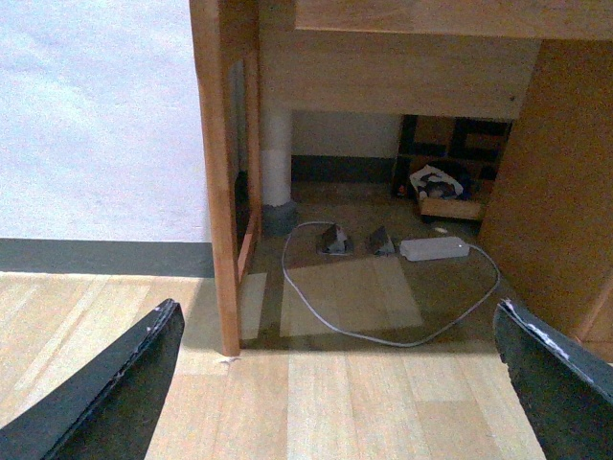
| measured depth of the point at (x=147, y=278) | 101.5 cm |
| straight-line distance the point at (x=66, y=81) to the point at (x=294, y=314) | 70.0 cm |
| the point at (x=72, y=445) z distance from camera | 6.1 cm |
